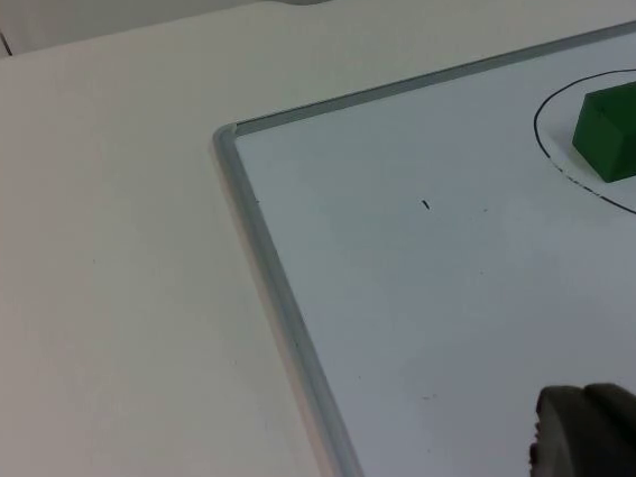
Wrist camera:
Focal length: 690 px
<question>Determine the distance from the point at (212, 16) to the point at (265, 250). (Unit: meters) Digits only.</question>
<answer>0.337</answer>
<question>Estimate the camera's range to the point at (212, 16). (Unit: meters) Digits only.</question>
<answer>0.726</answer>
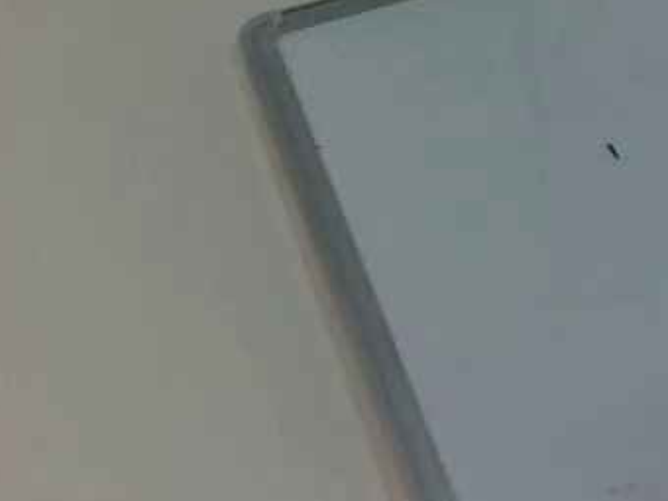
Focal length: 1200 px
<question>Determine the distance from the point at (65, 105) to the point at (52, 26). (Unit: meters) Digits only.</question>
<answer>0.062</answer>
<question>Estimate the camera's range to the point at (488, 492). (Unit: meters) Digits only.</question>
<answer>0.418</answer>
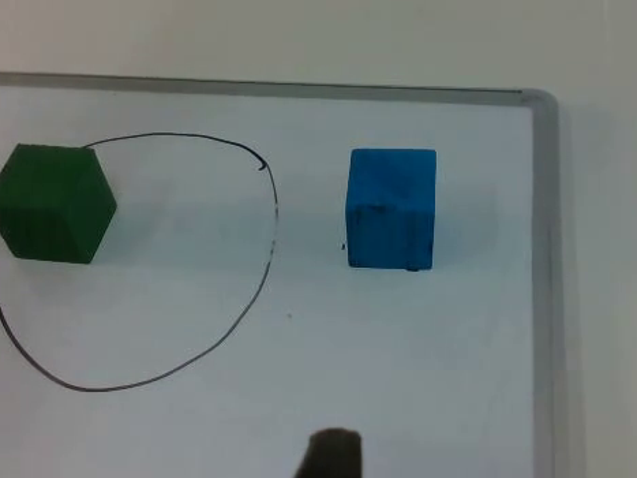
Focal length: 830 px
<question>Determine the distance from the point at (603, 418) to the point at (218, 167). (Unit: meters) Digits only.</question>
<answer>0.283</answer>
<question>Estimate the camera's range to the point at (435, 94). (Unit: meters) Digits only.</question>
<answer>0.573</answer>
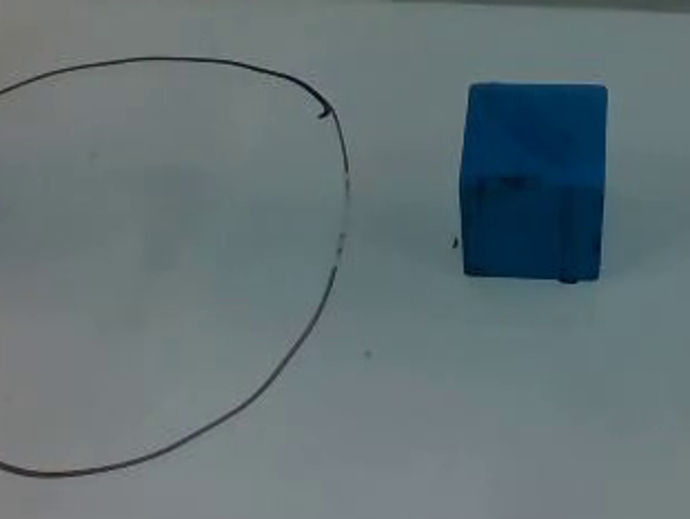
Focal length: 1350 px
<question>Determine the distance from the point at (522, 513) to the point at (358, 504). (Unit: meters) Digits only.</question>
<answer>0.051</answer>
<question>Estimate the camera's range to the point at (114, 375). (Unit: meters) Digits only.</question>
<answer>0.468</answer>
